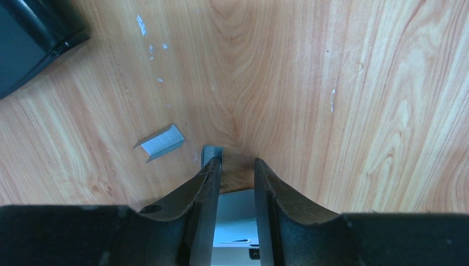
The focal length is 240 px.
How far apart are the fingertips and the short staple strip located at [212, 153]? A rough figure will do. 16 millimetres
